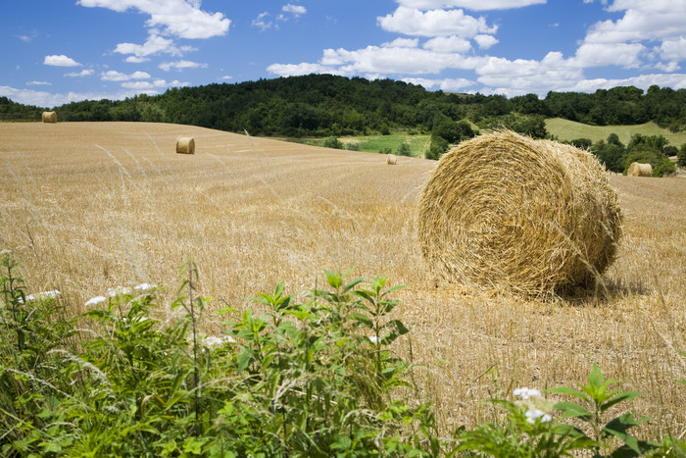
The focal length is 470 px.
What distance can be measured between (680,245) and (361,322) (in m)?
7.87

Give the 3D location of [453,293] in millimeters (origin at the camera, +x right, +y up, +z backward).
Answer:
(1366, -802, -5840)

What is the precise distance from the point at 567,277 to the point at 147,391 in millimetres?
4982

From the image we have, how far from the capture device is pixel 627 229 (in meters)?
9.24

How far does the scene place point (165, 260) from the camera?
6.15 metres

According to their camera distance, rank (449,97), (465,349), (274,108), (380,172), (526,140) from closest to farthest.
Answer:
(465,349)
(526,140)
(380,172)
(274,108)
(449,97)

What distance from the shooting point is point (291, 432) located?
1576 millimetres

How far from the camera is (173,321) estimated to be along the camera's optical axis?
3.32 metres

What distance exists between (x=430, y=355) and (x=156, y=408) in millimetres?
2315

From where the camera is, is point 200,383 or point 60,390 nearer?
point 200,383

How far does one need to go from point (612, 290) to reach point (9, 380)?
20.1ft

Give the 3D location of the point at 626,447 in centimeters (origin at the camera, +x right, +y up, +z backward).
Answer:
(92, -71, -153)

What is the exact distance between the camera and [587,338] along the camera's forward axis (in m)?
4.38

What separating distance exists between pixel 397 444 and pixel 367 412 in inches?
6.6

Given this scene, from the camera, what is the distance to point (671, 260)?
6699mm

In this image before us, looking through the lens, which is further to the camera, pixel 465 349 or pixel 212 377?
pixel 465 349

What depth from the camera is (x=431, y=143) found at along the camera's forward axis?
170 ft

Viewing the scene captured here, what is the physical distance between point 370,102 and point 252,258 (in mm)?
66799

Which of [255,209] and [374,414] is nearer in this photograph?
[374,414]

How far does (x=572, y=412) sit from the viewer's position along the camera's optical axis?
1536 mm

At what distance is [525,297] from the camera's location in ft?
18.4

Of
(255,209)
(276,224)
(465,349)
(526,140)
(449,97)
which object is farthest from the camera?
(449,97)

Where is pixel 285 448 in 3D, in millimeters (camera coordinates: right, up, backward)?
(-207, -791, -1698)
